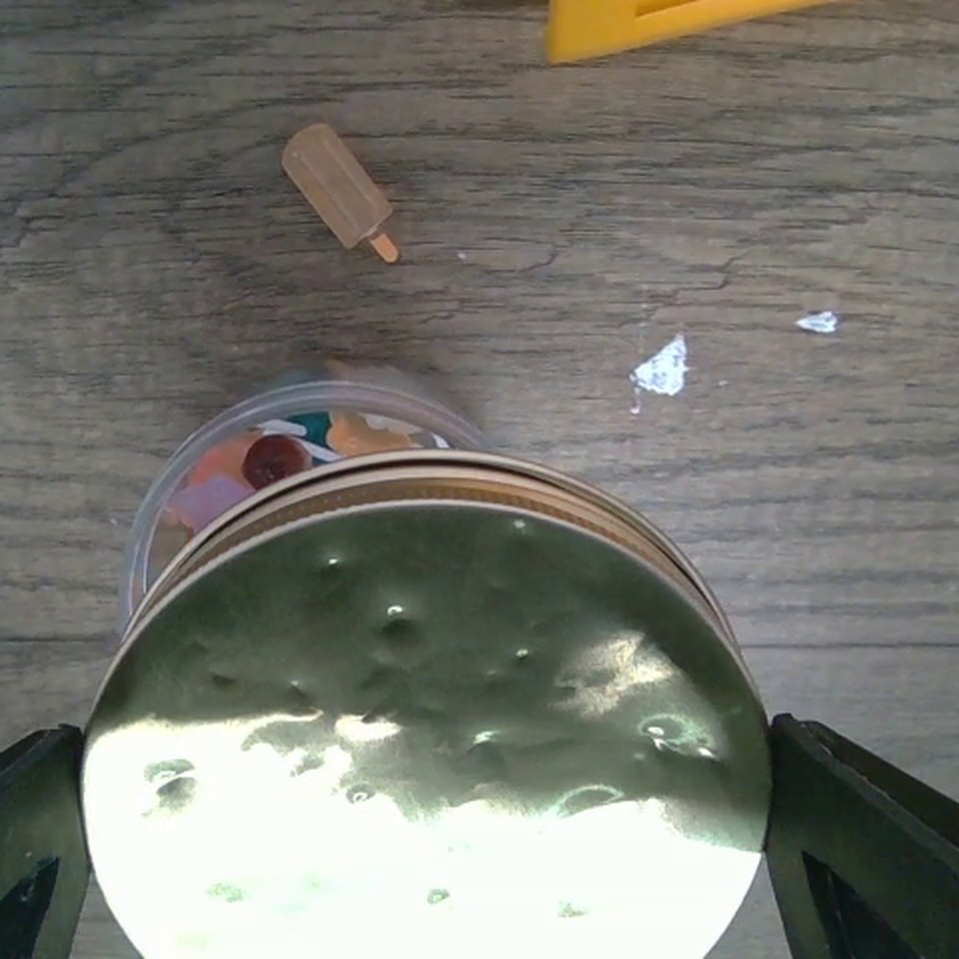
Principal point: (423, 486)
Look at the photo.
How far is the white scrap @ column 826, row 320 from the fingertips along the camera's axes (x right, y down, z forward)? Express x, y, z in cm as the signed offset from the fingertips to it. 10.4, -7.8, 10.7
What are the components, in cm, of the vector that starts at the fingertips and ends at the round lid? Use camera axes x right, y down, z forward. 0.2, -0.9, -0.9
